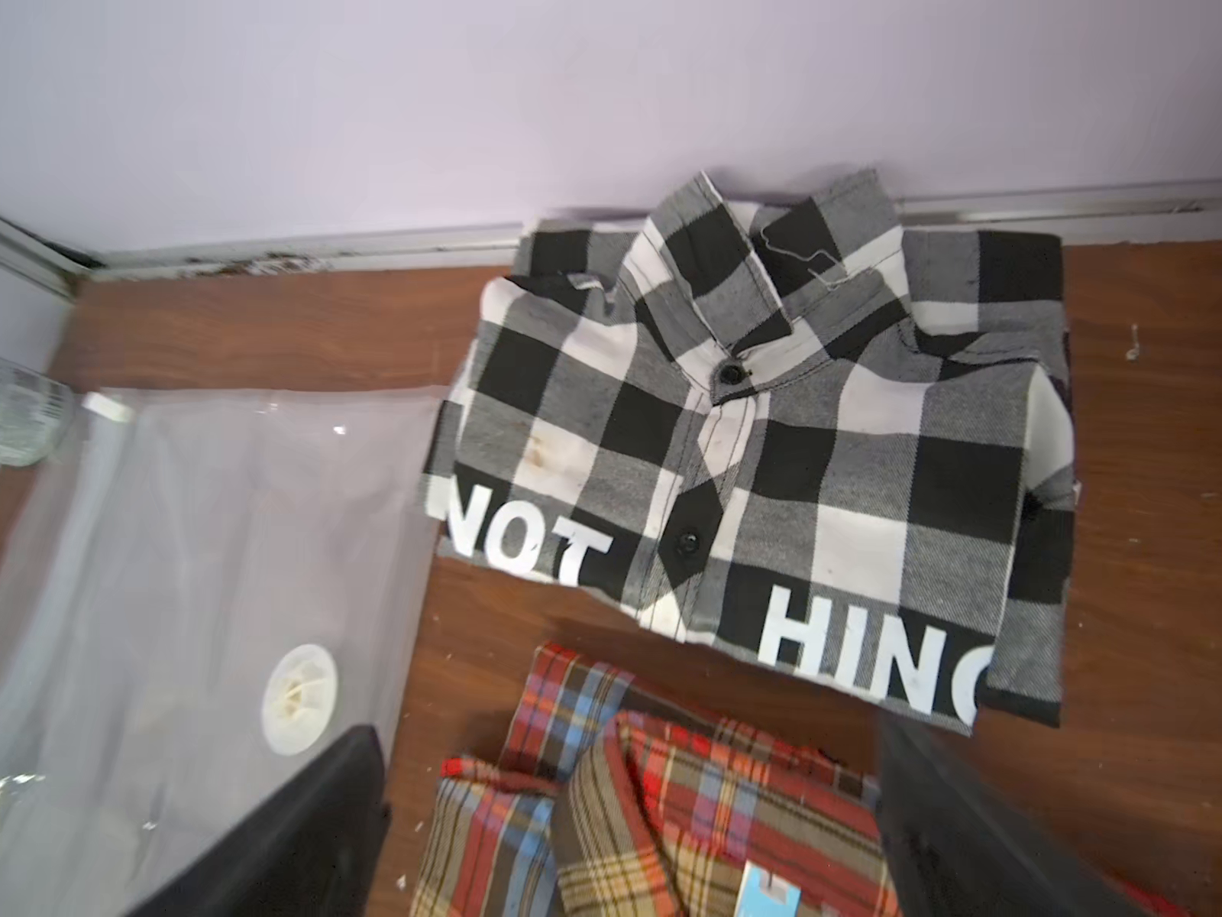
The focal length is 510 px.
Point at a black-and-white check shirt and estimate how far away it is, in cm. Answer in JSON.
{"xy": [767, 475], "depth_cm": 26.3}
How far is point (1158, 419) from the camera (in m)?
0.276
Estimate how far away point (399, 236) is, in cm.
38.3
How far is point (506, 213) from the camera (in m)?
0.337
